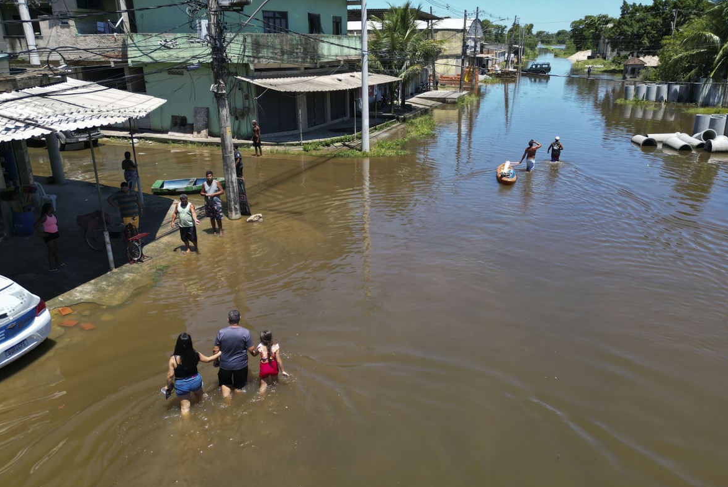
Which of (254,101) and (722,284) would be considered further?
(254,101)

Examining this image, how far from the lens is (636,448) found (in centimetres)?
616

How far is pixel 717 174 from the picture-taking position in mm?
20578

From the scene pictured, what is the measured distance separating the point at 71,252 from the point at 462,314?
877 centimetres

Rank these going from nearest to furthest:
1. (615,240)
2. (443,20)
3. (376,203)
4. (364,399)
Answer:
1. (364,399)
2. (615,240)
3. (376,203)
4. (443,20)

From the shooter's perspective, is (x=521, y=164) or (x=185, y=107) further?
(x=185, y=107)

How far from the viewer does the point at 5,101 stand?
977 cm

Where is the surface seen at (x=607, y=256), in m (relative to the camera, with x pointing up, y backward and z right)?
(-0.31, -12.00, 5.82)

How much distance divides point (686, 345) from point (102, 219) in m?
11.2

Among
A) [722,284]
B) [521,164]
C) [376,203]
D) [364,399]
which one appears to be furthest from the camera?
[521,164]

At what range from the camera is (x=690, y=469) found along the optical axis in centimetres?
588

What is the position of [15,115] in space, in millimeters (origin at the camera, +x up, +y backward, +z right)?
(2344, -9086, -6352)

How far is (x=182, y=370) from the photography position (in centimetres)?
622

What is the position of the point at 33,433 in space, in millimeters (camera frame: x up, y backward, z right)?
(-2334, -6109, -4046)

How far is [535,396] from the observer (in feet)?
23.2

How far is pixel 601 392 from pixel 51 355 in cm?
822

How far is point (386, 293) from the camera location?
394 inches

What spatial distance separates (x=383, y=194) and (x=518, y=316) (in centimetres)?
880

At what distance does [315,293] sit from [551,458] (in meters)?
5.37

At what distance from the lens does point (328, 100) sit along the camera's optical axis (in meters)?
30.4

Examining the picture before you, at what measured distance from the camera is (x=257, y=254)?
11.8 m

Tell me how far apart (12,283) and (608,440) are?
8.59m

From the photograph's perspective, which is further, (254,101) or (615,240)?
(254,101)
